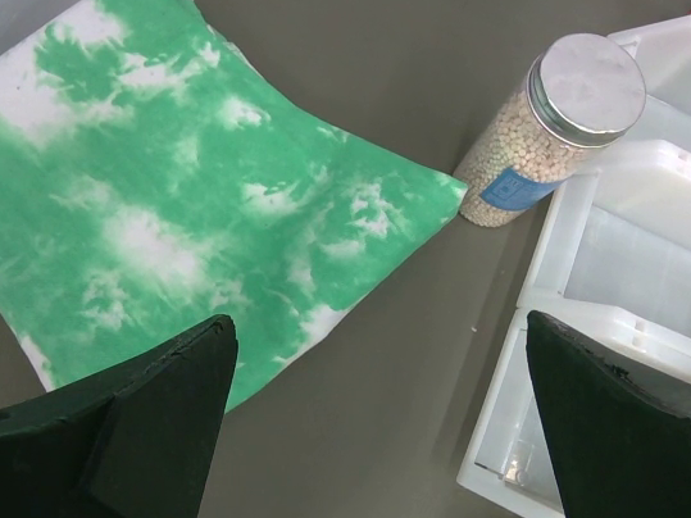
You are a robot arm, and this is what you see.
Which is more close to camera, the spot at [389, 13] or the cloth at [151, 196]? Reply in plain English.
Of the spot at [389, 13] and the cloth at [151, 196], the shallower in depth is the cloth at [151, 196].
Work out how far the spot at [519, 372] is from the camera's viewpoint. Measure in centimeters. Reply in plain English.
The distance from the camera to the spot at [519, 372] is 31.0 cm.
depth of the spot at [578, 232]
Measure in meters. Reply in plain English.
The spot at [578, 232] appears at a camera distance of 0.332 m.
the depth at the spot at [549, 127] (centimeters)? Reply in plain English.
From the viewpoint of this photo, the spot at [549, 127] is 24.0 cm away.
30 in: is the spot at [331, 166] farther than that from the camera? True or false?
false
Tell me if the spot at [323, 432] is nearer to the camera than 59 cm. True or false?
true
